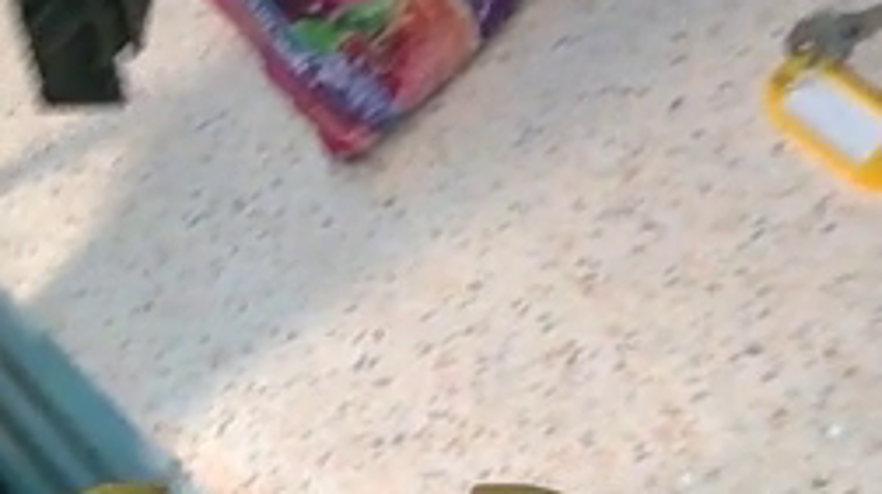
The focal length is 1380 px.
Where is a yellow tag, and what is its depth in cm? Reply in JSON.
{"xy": [827, 110], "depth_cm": 37.2}
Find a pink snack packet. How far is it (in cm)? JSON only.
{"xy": [358, 29], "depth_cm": 47.3}
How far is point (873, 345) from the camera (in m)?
0.342
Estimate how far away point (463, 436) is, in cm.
40.6
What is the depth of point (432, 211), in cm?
44.6
